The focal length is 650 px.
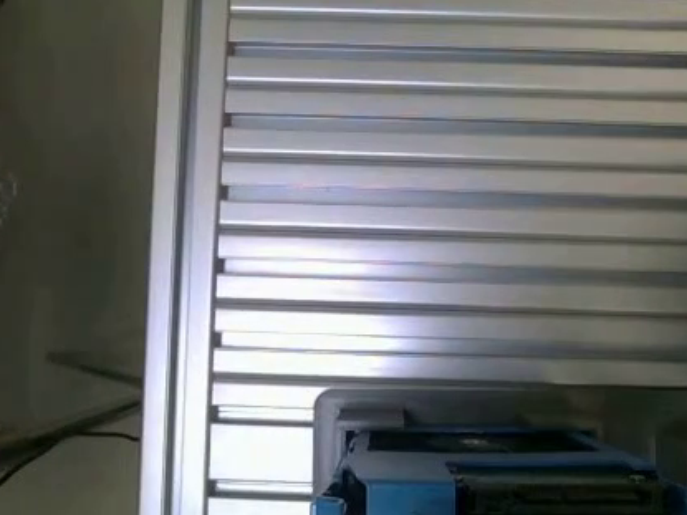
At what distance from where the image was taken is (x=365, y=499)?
190mm

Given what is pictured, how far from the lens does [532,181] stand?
34.6 cm

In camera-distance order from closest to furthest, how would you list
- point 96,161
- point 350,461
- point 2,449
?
point 350,461 → point 2,449 → point 96,161

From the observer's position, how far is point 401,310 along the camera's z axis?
34.6 centimetres

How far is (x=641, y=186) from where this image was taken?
34.1cm

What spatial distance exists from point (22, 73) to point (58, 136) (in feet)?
0.48

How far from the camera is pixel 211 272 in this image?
0.36 m

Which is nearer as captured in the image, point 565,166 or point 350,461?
point 350,461

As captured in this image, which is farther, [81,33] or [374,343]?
[81,33]

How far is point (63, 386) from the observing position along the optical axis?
121.4 cm

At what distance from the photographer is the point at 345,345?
1.138ft

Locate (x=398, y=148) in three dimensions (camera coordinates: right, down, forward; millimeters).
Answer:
(30, -59, 355)

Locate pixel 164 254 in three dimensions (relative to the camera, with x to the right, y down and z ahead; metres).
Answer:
(-0.097, -0.001, 0.360)

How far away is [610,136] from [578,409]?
5.77 inches

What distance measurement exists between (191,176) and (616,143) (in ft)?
0.77

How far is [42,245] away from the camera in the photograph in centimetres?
124.4

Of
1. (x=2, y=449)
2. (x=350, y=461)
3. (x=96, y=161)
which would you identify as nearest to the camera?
(x=350, y=461)

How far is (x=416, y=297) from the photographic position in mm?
346

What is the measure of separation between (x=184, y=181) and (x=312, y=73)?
0.303 ft

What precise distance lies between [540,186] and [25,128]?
3.885 feet

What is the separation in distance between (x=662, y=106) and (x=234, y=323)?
25.8cm

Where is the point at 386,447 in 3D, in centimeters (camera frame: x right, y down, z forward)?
(1.7, 7.4, 25.1)

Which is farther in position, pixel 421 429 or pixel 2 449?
pixel 2 449
